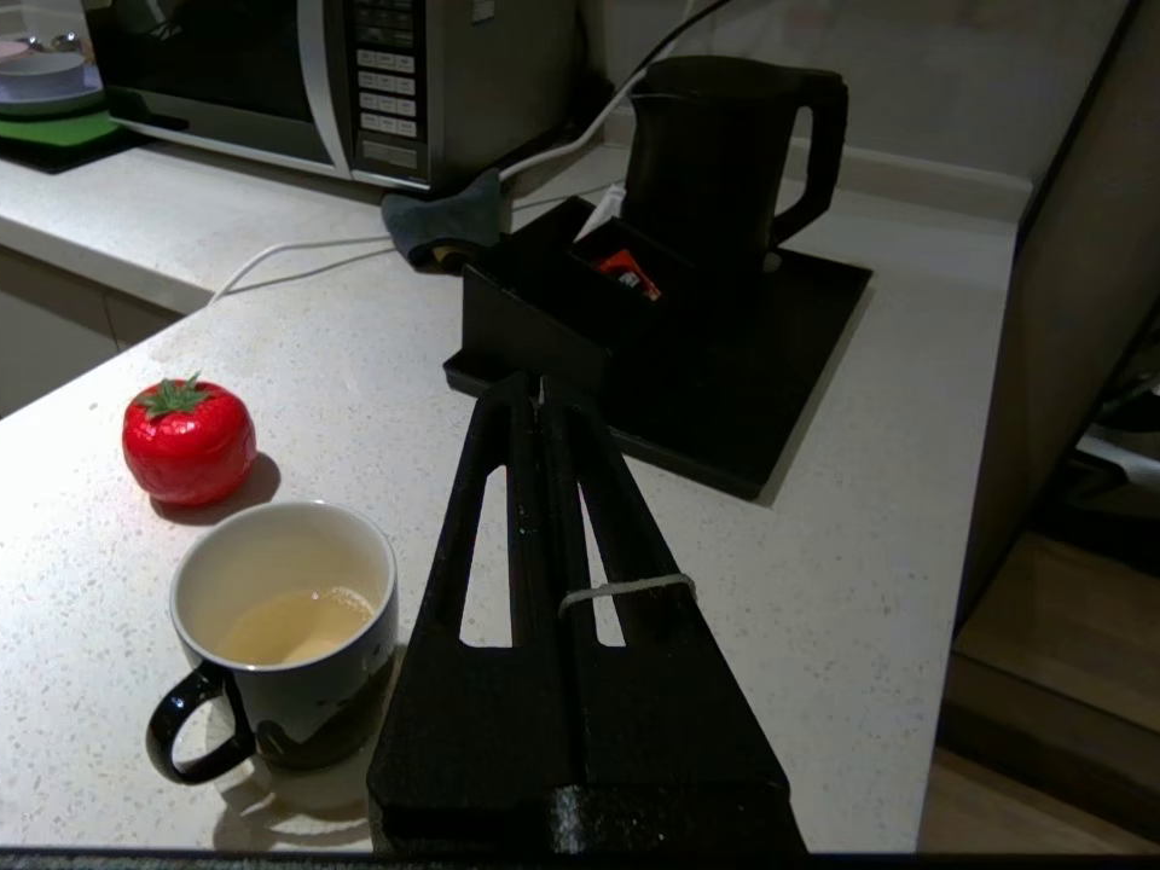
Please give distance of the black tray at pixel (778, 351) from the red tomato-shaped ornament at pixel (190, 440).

~17.8 inches

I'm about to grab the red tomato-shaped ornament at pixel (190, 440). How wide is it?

~2.9 inches

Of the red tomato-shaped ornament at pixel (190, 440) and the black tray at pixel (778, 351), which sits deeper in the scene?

The black tray

